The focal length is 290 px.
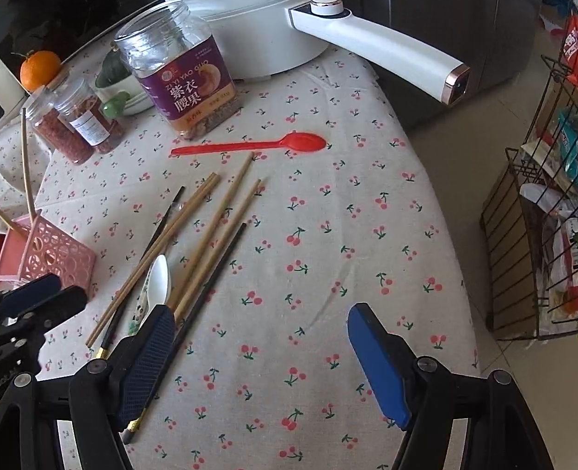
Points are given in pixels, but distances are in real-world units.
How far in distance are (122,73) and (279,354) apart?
0.433 m

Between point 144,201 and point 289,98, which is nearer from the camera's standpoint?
point 144,201

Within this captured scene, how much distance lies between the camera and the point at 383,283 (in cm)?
21.7

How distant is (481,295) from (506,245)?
0.138 metres

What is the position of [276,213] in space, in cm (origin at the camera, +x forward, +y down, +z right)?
(26.5, -2.0, -1.1)

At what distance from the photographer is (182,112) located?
287 mm

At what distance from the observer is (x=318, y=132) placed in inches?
11.79

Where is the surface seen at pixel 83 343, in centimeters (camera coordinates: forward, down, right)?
(23.7, 12.2, -22.2)

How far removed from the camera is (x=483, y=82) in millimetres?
606

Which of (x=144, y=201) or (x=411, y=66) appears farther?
(x=144, y=201)

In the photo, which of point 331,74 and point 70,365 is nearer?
point 70,365

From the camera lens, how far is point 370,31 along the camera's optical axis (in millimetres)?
209

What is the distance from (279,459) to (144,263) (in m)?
0.218

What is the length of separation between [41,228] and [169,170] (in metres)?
0.167

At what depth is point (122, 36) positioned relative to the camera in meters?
0.209

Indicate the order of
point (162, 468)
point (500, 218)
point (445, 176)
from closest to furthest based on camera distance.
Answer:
point (162, 468), point (500, 218), point (445, 176)

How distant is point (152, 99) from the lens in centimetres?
26.4

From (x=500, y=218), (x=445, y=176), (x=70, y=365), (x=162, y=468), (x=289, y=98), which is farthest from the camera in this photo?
(x=445, y=176)

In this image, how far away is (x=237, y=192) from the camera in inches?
11.19

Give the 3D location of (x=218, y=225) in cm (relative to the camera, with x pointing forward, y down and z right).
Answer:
(27.2, -1.0, -6.9)

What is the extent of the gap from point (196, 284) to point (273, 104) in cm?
23.6

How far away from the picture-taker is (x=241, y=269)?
247 mm

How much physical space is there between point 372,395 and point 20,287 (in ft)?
0.889
